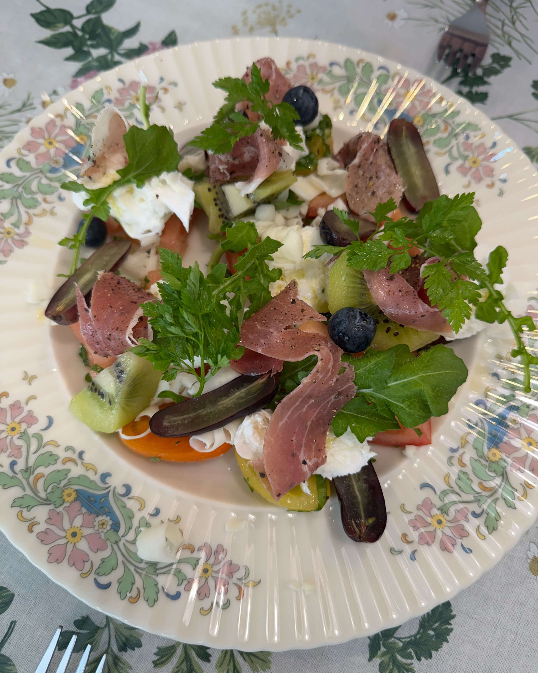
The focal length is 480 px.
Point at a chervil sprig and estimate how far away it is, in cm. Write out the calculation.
Location: (207, 307)
Edge pixels: (158, 369), (267, 237)
Apparent size = √((267 - 158)² + (369 - 237)²) = 171 px
Actual size ≈ 6.2 cm
Depth = focal length · actual size / apparent size = 480 · 6.2 / 171 = 17.4 cm
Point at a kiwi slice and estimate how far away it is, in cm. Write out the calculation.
Location: (361, 298)
Edge pixels: (330, 271), (416, 349)
Apparent size = √((416 - 330)² + (349 - 271)²) = 116 px
Actual size ≈ 4.8 cm
Depth = focal length · actual size / apparent size = 480 · 4.8 / 116 = 19.9 cm
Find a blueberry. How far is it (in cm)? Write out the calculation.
Location: (352, 329)
Edge pixels: (330, 318), (373, 340)
Apparent size = √((373 - 330)² + (340 - 318)²) = 48 px
Actual size ≈ 1.9 cm
Depth = focal length · actual size / apparent size = 480 · 1.9 / 48 = 19.0 cm
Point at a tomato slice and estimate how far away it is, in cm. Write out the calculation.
Location: (164, 444)
Edge pixels: (121, 433), (221, 455)
Apparent size = √((221 - 121)² + (455 - 433)²) = 102 px
Actual size ≈ 4.1 cm
Depth = focal length · actual size / apparent size = 480 · 4.1 / 102 = 19.3 cm
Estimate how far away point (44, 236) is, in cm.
22.3
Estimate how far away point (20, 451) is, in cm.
18.6
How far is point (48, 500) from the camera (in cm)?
17.9
